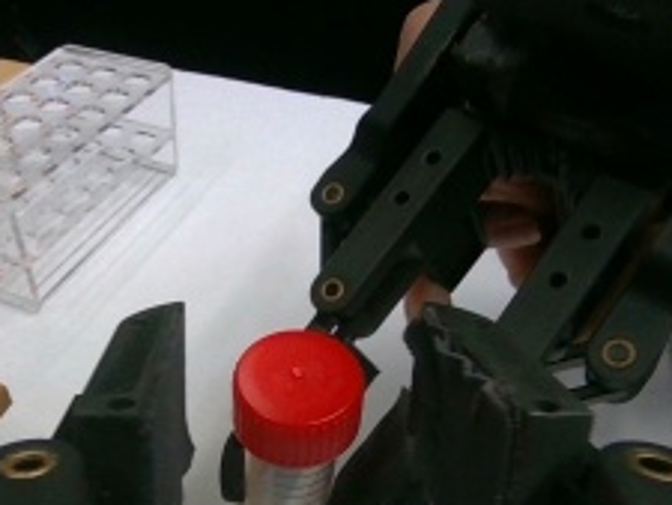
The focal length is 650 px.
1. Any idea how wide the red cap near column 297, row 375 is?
1.9 centimetres
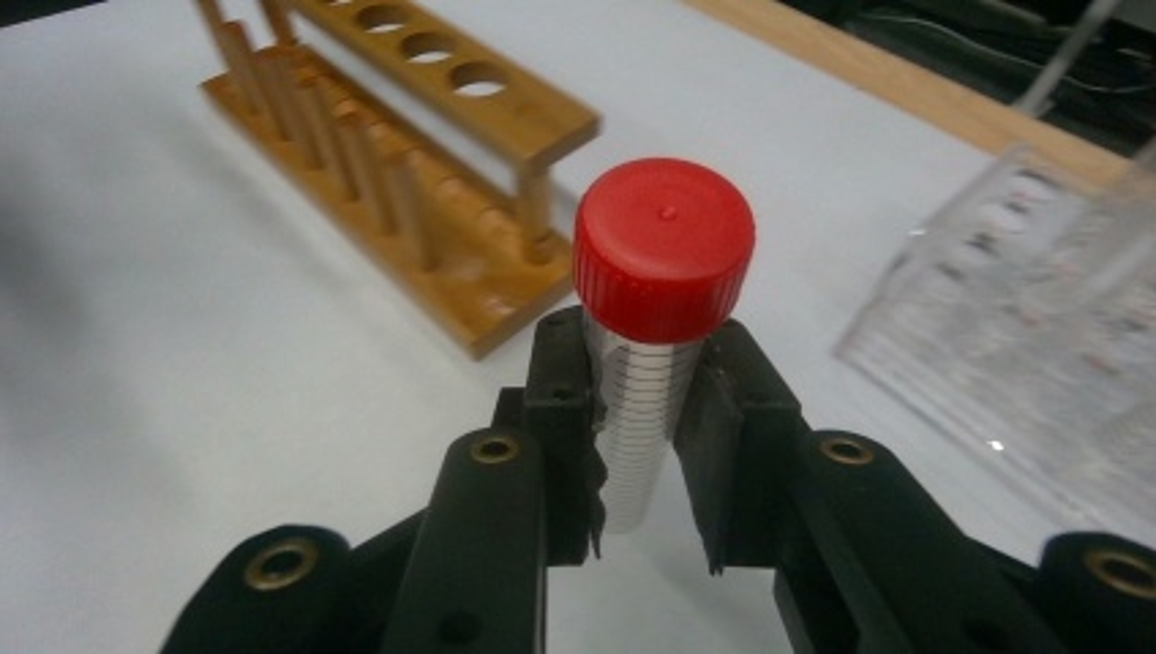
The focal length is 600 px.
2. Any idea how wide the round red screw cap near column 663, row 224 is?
1.9 centimetres
